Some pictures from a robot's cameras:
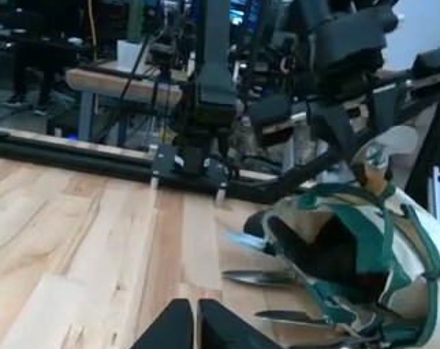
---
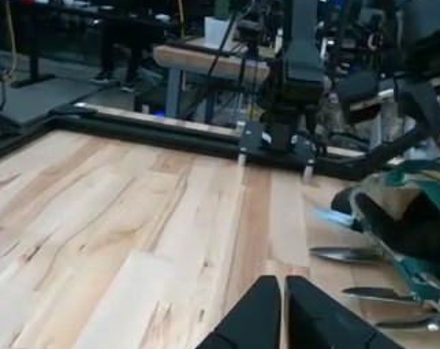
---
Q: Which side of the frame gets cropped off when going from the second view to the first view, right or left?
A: Left
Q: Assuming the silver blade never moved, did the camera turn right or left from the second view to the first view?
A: Right
